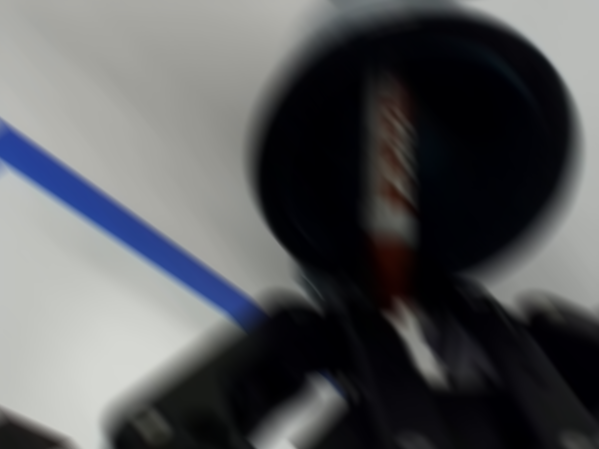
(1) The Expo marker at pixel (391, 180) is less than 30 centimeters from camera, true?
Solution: Yes
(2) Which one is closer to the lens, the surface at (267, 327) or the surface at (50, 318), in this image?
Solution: The surface at (267, 327)
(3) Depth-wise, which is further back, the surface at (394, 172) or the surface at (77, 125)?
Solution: The surface at (77, 125)
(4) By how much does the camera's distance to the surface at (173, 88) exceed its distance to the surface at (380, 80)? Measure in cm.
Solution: 5.2 centimeters
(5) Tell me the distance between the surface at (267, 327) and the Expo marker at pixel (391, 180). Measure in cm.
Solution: 8.0 centimeters
